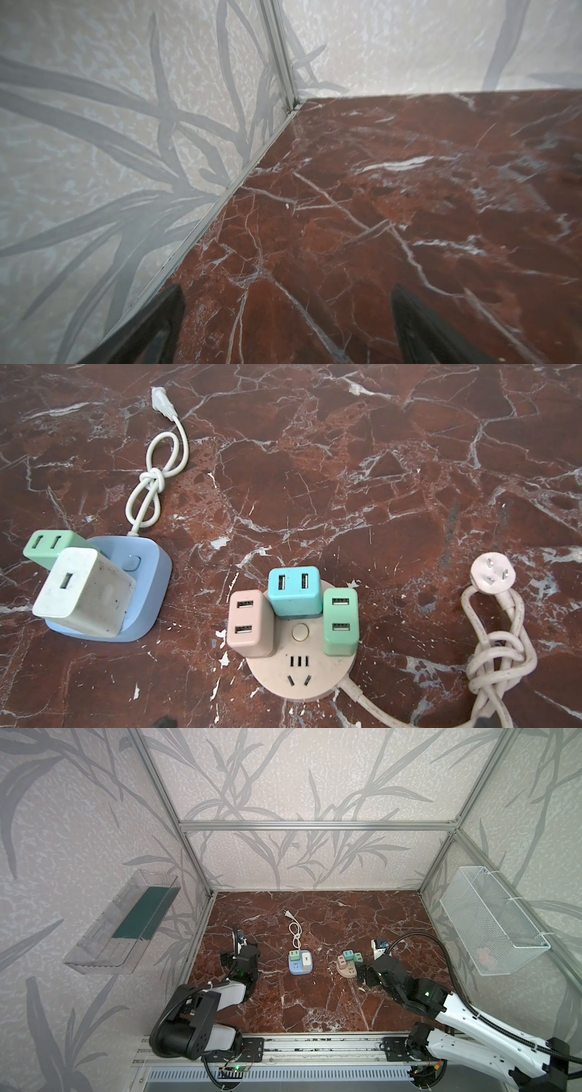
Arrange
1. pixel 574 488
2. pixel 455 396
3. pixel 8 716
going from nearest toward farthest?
pixel 8 716, pixel 574 488, pixel 455 396

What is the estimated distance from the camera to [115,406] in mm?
497

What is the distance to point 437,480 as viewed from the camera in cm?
34.4

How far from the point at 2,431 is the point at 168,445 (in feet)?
0.906

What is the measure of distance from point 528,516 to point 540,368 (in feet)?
0.860

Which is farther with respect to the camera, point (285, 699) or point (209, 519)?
point (209, 519)

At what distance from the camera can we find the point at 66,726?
10.90 inches

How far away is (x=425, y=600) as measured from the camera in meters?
0.278

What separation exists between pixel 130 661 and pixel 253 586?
13.5 centimetres

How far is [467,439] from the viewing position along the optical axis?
1.206 ft

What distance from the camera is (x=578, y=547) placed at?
0.914ft

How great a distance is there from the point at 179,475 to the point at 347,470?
0.220m

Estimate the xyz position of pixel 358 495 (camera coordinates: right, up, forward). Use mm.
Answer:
(83, 56, 350)

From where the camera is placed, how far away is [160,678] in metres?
0.284

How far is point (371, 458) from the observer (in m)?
0.375

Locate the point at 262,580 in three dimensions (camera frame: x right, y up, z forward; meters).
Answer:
(-0.029, -0.035, 0.316)

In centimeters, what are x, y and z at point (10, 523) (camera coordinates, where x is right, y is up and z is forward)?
(-34.9, 2.5, 40.9)

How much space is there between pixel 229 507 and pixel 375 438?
208 millimetres

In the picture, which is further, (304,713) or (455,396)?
(455,396)

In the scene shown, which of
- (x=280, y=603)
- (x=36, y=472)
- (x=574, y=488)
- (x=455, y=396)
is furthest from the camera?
(x=36, y=472)

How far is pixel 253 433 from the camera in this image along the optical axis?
16.76 inches

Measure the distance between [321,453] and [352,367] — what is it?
177 mm
